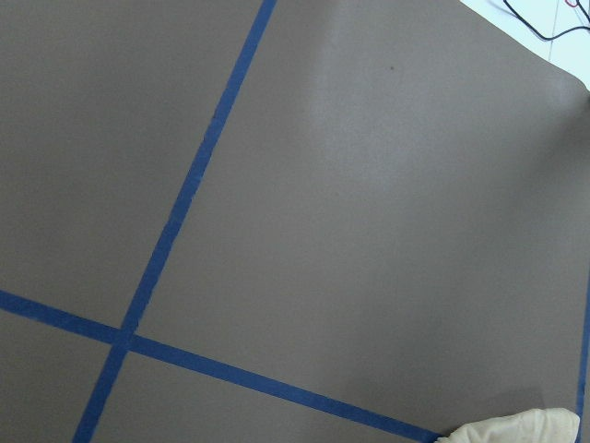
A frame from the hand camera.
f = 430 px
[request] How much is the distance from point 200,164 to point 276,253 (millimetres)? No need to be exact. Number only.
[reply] 83
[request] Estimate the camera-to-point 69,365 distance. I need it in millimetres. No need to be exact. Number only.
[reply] 251
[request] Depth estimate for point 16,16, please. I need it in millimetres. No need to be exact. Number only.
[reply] 273
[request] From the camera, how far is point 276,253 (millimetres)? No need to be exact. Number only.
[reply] 311
